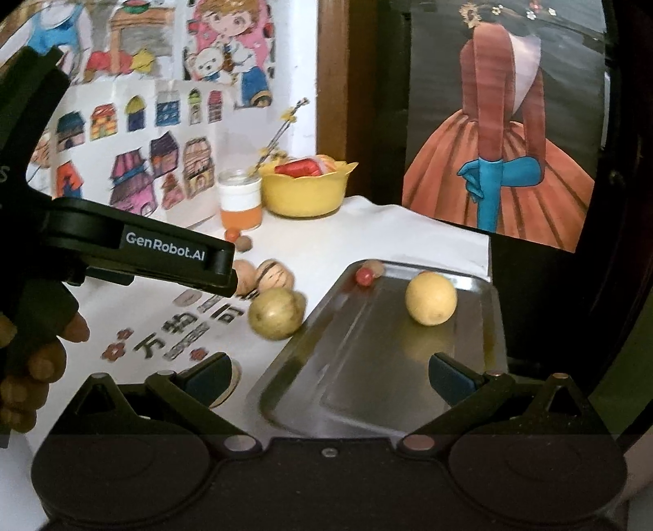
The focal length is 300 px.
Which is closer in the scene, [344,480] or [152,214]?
[344,480]

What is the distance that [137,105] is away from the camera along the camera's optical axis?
320mm

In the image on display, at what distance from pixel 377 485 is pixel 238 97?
64.2cm

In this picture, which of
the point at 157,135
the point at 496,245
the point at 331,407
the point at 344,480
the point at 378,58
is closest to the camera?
the point at 344,480

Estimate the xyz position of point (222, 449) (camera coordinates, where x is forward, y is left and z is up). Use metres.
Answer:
(0.052, 0.021, -0.034)

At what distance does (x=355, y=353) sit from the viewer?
29.4cm

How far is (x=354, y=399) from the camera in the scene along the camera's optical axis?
0.805ft

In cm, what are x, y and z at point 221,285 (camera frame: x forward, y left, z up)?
(12.2, 4.5, -0.2)

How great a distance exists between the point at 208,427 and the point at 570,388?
9.9 cm

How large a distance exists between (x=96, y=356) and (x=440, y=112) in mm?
926

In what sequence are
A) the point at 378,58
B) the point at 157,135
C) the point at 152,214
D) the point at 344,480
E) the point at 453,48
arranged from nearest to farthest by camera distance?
the point at 344,480
the point at 157,135
the point at 152,214
the point at 453,48
the point at 378,58

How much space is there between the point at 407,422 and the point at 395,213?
518mm

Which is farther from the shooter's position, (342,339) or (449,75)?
(449,75)

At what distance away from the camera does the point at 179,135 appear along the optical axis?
0.41 m

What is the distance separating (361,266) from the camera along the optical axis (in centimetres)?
42.0

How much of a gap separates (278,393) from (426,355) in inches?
5.76

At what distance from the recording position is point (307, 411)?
23.5 centimetres

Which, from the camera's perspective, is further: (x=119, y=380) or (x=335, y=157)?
(x=335, y=157)

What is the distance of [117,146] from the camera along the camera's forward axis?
0.32m

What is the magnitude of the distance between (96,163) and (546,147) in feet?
3.32

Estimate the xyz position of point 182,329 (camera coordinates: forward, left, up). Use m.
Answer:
(0.316, 0.167, -0.054)

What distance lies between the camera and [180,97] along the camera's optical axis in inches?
15.28

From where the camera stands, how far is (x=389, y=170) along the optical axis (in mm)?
874
